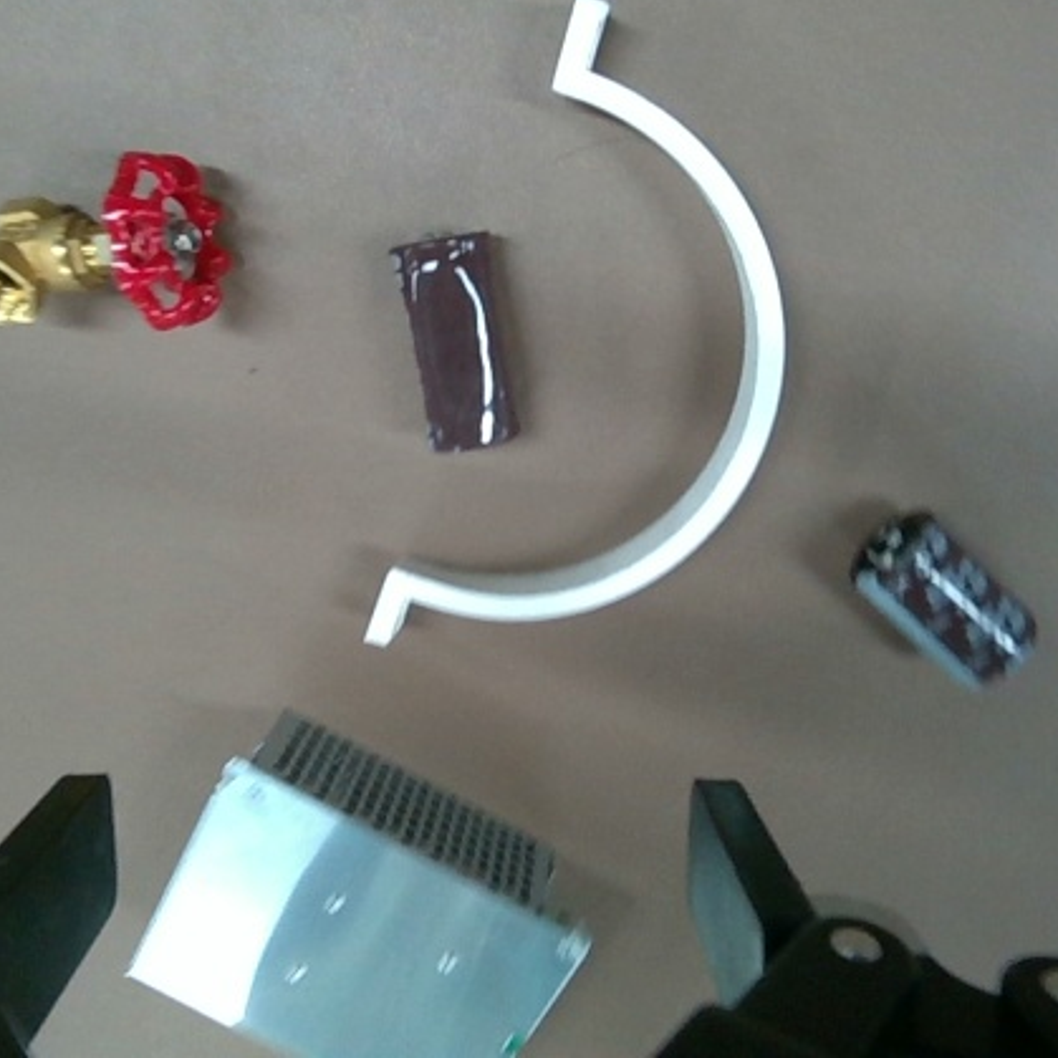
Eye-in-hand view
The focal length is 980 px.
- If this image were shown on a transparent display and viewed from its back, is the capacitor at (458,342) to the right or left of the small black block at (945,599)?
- right
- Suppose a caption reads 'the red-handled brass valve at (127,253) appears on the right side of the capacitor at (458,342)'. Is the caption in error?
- yes
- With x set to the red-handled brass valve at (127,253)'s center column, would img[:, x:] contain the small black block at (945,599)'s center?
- yes
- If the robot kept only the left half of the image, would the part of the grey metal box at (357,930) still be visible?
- yes
